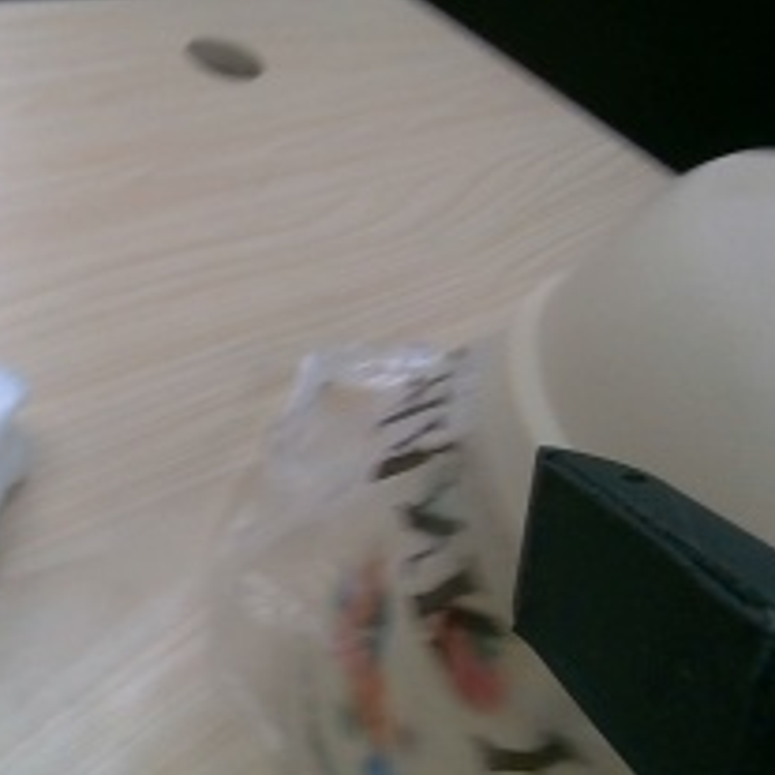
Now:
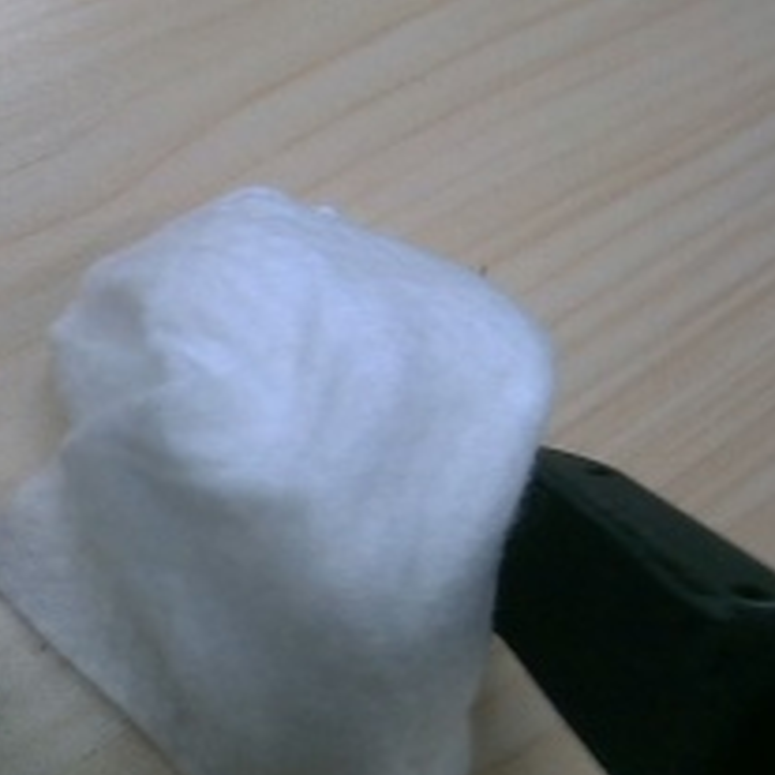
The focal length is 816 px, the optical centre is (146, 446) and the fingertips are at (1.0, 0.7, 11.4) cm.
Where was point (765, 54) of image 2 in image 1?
[236, 313]
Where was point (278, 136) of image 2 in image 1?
out of view
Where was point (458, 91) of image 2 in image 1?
[74, 318]
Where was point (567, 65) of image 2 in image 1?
[132, 311]
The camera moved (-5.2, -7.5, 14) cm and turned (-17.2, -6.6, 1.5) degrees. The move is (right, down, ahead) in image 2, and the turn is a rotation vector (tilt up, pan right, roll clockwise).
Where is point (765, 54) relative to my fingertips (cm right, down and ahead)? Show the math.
Match in image 1: (236, 313)
Lens distortion: small
Corrected for the turn = (236, 313) rotated by (17.2, 6.6, -1.5) degrees = (341, 30)
Parallax in x = 341 − 765 = -424 px
Pixels from centre = 341 − 146 = 195 px
Depth = (focal length × move right − pixels from centre × move ahead) / parallax = (816 × (-5.2) − 195 × 14) / (-424) = (-4243.2 − 2730) / (-424) = -6973.2 / (-424) = 16.4 cm
Right of the camera ≈ 12.6 cm
Down from the camera ≈ -8.0 cm
From the fingertips = (right, down, depth) − fingertips = (12.6, -8.0, 16.4) − (1.0, 0.7, 11.4) = (11.6, -8.7, 5.0) cm
Would closing now pinch that exact spot? no
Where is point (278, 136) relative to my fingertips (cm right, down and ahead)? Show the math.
Match in image 1: out of view, so can't triangulate
Depth by eye ≈ 13.6 cm
Right of the camera = (x − centre x) × depth / focal length = (278 − 146) × 13.6 / 816 = 2.2 cm
Down from the camera = (y − centre y) × depth / focal length = (136 − 446) × 13.6 / 816 = -5.2 cm
From the fingertips = (right, down, depth) − fingertips = (2.2, -5.2, 13.6) − (1.0, 0.7, 11.4) = (1.2, -5.9, 2.2) cm
Would closing now pinch that exact spot? no
